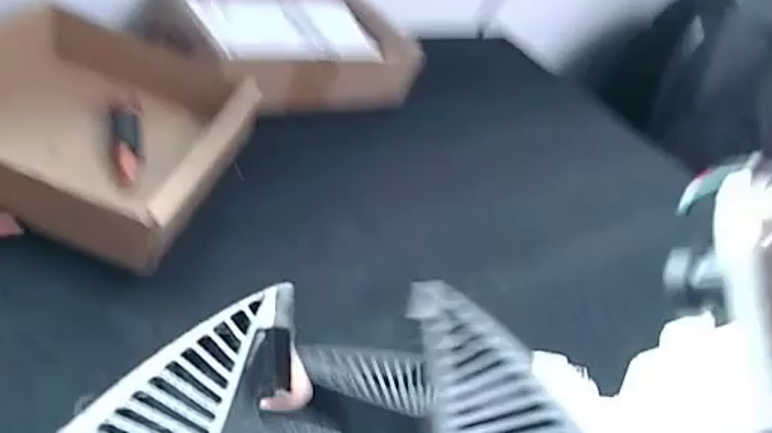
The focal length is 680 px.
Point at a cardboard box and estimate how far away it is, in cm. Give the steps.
Position in the image: (322, 80)
Endpoints: (163, 42), (421, 52)
Apparent size = sqrt((421 - 163)^2 + (52 - 42)^2) = 258 px
Physical size ≈ 22.4 cm
Depth = focal length * physical size / apparent size = 680 * 22.4 / 258 = 59.0 cm
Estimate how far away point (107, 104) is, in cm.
45.7
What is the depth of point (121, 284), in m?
0.351
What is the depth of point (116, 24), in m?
0.548
